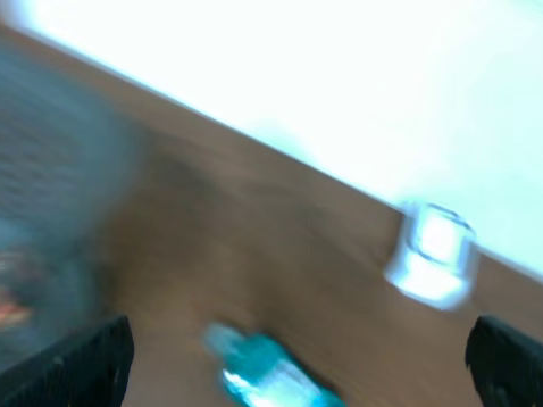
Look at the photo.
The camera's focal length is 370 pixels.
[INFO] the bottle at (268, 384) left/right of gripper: Left.
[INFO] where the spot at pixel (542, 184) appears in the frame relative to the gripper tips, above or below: Above.
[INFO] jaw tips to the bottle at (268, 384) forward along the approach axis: 203 mm.
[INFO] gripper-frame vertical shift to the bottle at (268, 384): Down 280 mm.
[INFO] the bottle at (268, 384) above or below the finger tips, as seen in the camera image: Below.
